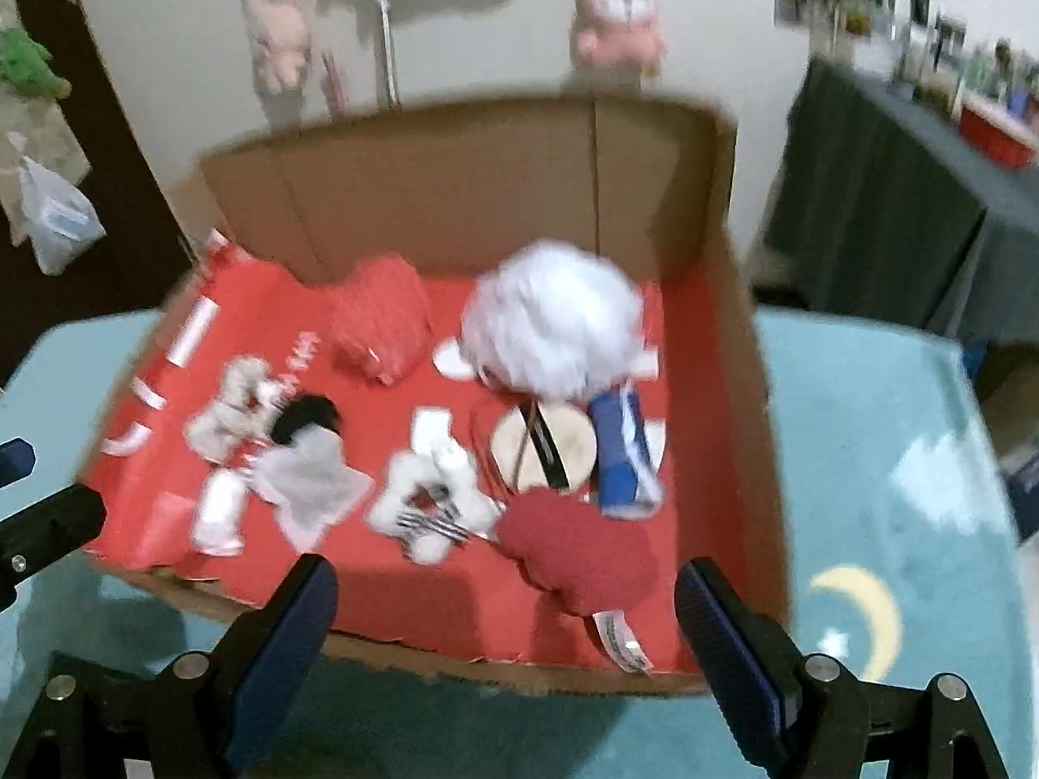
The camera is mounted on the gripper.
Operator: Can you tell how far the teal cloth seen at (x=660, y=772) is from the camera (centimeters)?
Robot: About 17 cm.
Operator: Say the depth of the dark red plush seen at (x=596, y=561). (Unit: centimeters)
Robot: About 19 cm.
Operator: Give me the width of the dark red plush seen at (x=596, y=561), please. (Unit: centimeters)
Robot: About 4 cm.
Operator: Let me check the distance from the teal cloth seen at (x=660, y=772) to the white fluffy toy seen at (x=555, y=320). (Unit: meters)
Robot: About 0.21 m.
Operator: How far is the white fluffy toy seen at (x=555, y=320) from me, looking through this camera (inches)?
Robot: About 9 in.
